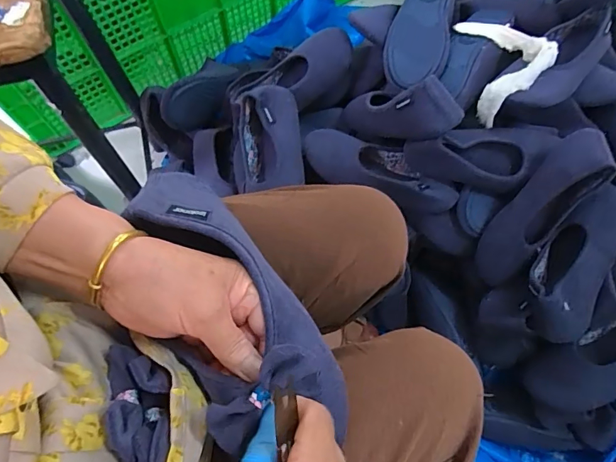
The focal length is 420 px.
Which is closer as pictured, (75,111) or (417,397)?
(417,397)

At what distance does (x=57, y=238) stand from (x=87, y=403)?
0.101 metres

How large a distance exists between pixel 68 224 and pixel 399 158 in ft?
1.768

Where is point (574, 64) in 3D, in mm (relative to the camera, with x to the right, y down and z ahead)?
(400, -249, 628)

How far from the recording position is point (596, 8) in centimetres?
65.0

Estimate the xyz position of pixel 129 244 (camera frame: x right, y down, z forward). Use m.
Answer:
(-0.109, 0.009, 0.261)

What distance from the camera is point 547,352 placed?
65.2cm

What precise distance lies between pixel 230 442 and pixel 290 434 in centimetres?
4.2

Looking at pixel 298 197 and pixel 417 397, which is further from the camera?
pixel 298 197

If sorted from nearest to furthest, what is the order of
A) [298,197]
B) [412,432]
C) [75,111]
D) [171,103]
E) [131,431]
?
1. [131,431]
2. [412,432]
3. [298,197]
4. [75,111]
5. [171,103]

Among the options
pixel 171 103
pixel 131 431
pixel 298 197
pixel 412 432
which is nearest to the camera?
pixel 131 431

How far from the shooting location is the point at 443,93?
1.917ft

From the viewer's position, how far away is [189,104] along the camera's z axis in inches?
32.38

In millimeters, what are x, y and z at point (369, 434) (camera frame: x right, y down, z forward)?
(45, 146, 297)

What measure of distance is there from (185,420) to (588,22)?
80.6 cm

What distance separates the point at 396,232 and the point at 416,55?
43.4 cm

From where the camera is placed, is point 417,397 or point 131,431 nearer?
point 131,431

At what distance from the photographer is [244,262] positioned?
287mm

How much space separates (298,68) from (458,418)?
626mm

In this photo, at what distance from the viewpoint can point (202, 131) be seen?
81.8cm

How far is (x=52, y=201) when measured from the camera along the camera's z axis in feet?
0.872

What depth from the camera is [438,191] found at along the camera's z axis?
2.097 ft

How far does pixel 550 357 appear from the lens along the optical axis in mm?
641
